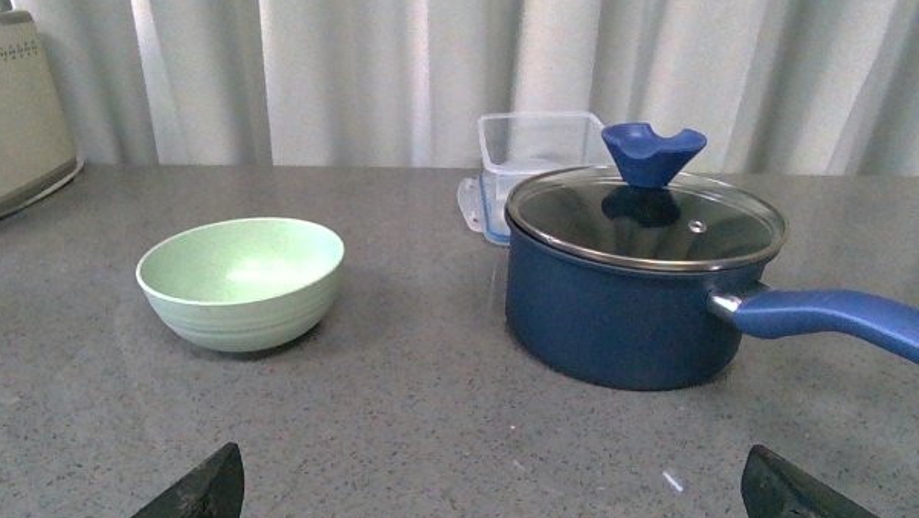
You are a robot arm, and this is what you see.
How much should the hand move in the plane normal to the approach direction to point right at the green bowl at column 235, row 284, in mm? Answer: left 156mm; down 134mm
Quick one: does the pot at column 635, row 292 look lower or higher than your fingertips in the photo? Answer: higher
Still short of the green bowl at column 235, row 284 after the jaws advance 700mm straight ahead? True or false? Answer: false
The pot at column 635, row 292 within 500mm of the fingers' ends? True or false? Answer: true
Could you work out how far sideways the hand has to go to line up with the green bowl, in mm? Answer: left 156mm
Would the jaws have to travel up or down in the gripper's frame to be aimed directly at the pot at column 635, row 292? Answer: down
